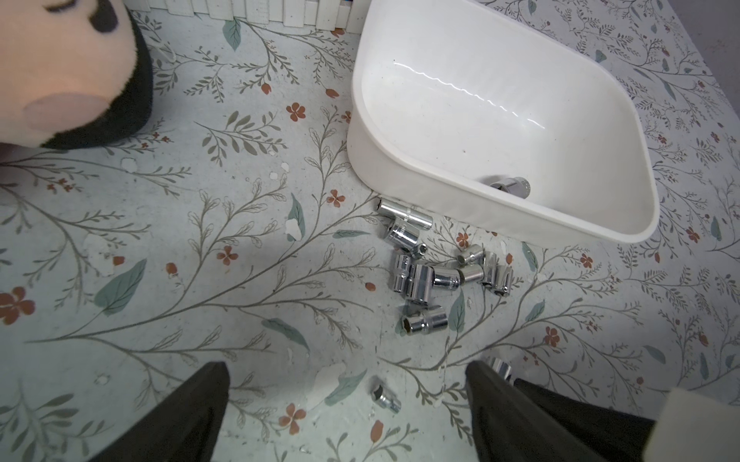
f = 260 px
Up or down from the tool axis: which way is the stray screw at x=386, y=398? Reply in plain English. In the tool frame, the vertical direction toward the stray screw at x=386, y=398 is down.
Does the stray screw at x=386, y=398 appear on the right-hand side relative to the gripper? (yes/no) Yes.
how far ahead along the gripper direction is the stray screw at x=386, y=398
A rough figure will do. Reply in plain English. Along the gripper's pointing direction, the stray screw at x=386, y=398 lies ahead of the fingertips by 4 cm.
